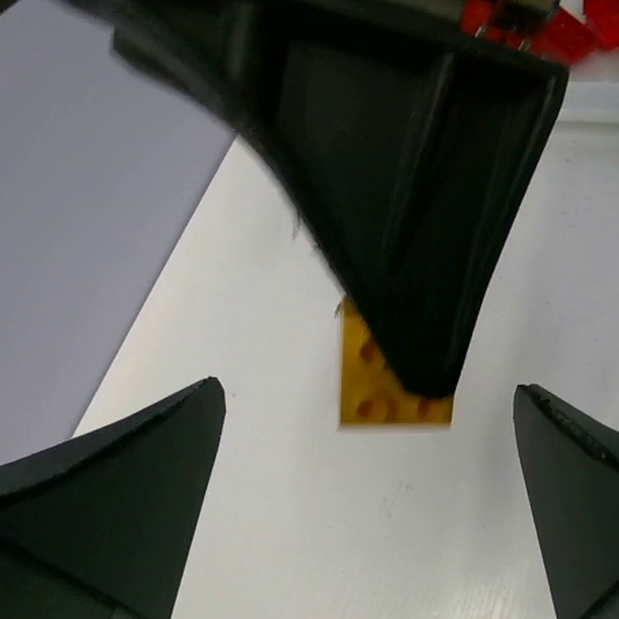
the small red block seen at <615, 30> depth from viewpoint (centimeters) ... 45
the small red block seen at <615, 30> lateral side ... right
